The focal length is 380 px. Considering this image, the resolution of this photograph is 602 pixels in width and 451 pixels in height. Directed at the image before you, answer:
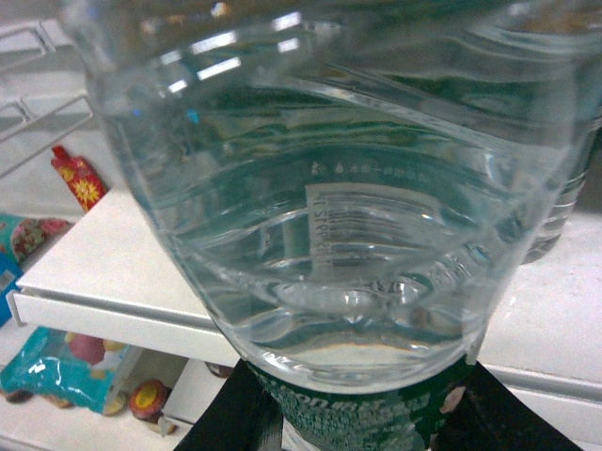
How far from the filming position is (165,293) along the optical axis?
0.287 metres

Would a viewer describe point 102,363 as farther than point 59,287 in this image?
Yes

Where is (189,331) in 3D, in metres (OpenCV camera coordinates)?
(-0.084, 0.068, 0.263)

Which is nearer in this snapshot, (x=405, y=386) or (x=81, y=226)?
(x=405, y=386)

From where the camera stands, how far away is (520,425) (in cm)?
6.2

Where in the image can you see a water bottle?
[329, 208]

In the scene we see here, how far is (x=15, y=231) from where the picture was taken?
0.708 meters

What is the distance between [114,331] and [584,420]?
31.4 centimetres

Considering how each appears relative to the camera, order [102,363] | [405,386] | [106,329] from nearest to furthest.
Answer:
[405,386] → [106,329] → [102,363]

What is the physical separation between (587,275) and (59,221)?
0.867 m

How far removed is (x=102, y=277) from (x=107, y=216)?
90mm

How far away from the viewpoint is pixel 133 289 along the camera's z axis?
29.6 centimetres

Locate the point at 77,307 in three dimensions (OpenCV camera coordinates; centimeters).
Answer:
(-18.5, 5.9, 29.7)

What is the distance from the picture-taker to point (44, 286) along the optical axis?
316 mm

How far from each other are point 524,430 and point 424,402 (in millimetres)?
16

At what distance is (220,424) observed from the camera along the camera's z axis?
0.206 feet

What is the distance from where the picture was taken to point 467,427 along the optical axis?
65 millimetres

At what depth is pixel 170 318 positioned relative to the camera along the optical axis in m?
0.274
